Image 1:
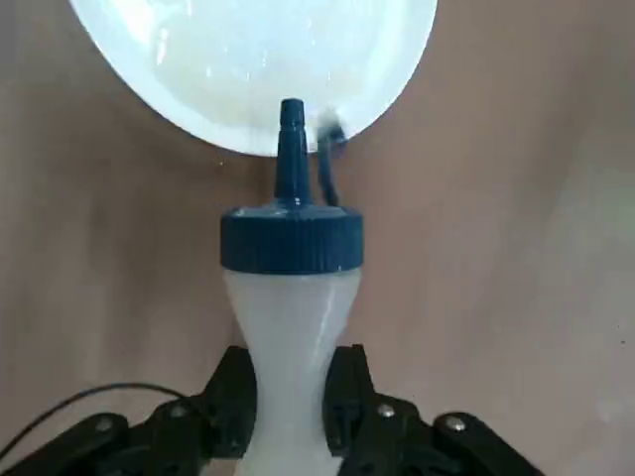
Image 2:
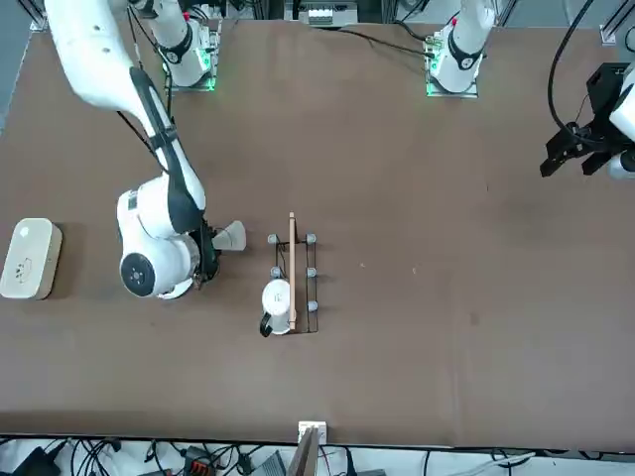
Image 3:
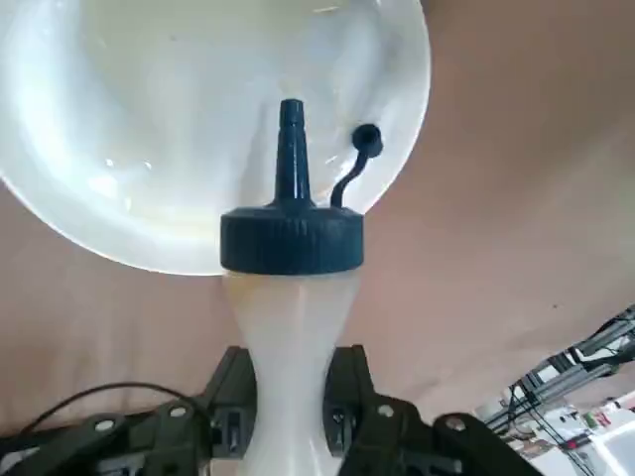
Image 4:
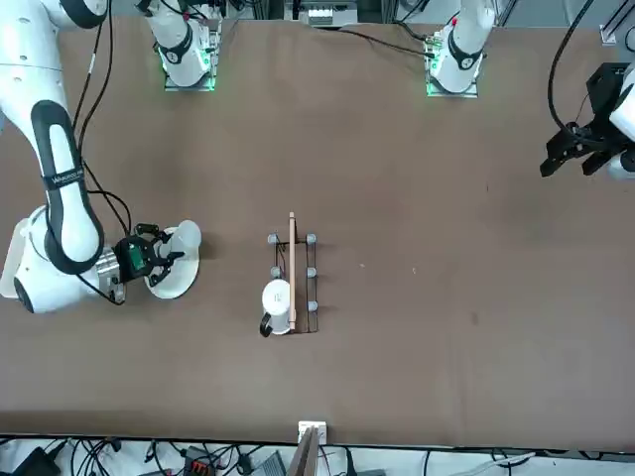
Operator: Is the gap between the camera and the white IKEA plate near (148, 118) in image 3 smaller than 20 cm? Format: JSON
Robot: {"answer": true}
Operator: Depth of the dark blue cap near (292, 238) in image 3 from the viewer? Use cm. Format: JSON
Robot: {"answer_cm": 10.8}
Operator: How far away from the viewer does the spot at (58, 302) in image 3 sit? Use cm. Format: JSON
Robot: {"answer_cm": 23.5}
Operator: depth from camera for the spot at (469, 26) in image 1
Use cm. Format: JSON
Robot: {"answer_cm": 25.0}
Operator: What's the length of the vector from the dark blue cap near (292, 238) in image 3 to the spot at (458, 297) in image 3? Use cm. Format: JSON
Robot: {"answer_cm": 35.4}
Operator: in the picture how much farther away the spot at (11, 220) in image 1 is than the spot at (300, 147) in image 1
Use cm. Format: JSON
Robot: {"answer_cm": 5.4}
